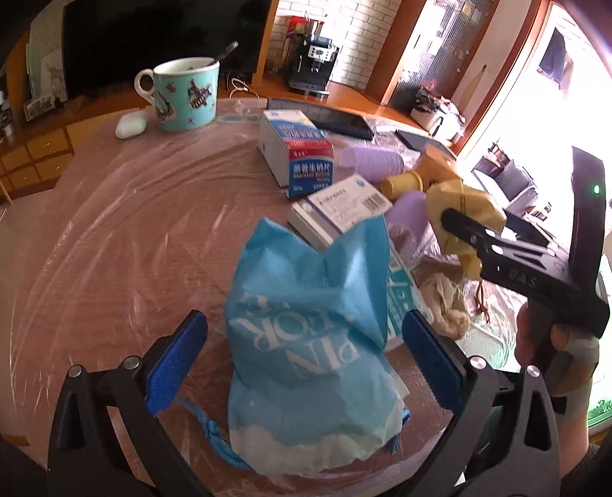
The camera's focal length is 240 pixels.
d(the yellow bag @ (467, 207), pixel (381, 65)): 174 centimetres
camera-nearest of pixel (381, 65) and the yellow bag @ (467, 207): the yellow bag @ (467, 207)
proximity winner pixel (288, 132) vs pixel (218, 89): pixel (288, 132)
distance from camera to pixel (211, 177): 20 centimetres
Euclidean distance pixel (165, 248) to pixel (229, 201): 7 centimetres
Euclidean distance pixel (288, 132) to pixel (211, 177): 8 centimetres
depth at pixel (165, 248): 15 centimetres
